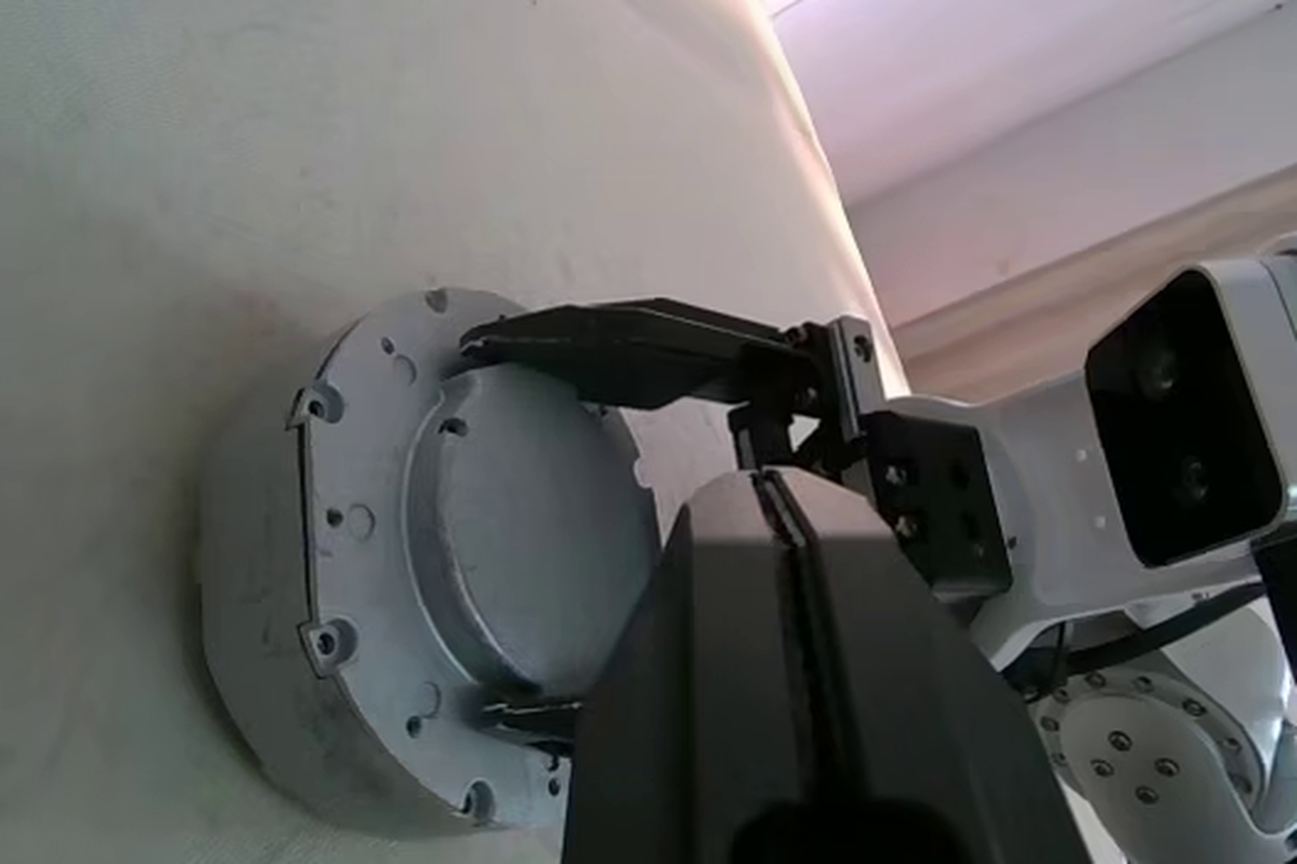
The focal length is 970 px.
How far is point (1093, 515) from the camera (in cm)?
18.0
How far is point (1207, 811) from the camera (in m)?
0.249
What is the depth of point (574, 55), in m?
0.377
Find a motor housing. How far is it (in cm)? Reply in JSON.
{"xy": [372, 560], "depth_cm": 14.1}
